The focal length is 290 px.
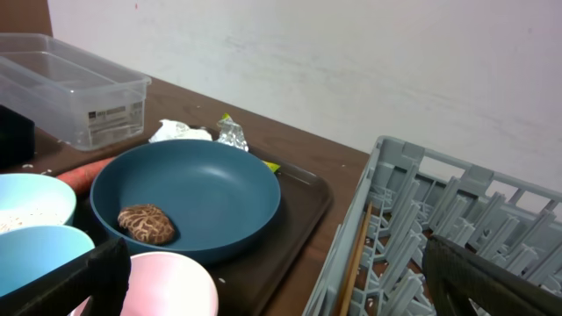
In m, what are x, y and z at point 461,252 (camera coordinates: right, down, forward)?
(0.050, 0.026, 0.078)

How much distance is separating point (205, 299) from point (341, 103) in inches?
19.71

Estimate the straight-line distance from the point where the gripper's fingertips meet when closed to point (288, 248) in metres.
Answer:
0.246

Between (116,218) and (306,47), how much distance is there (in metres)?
0.465

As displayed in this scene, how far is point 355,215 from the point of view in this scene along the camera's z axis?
25.2 cm

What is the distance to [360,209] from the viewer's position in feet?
0.859

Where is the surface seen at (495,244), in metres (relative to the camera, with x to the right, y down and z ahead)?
(0.301, 0.122, 0.391)

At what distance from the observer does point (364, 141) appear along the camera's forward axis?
0.607 m

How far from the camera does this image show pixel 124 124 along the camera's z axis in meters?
0.448

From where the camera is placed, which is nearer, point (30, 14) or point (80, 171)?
point (80, 171)

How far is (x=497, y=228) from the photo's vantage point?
1.346 feet

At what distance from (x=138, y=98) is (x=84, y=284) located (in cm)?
43.8

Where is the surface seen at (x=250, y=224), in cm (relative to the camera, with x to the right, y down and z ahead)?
(-3.3, 8.0, 33.8)

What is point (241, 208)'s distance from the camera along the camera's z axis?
366mm

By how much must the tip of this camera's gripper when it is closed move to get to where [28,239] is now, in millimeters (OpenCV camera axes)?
(-165, 20, 93)

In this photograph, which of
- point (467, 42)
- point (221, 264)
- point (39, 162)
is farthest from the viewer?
point (467, 42)

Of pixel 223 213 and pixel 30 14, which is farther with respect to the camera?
pixel 30 14

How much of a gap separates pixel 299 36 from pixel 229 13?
17.1 centimetres

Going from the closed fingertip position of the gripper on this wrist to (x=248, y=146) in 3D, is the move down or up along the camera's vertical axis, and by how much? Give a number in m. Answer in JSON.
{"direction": "up", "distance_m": 0.054}

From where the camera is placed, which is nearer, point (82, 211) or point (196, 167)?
point (82, 211)

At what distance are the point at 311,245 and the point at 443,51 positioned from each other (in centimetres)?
41.0

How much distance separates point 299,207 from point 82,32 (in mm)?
854

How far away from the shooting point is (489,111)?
1.630 feet

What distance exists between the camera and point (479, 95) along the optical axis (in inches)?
19.48

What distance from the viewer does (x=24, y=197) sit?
27.8 cm

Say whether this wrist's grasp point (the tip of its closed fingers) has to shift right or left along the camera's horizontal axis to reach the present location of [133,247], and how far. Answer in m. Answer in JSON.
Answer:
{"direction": "left", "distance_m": 0.124}

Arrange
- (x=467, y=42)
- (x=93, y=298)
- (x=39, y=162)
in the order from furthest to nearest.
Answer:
1. (x=467, y=42)
2. (x=39, y=162)
3. (x=93, y=298)
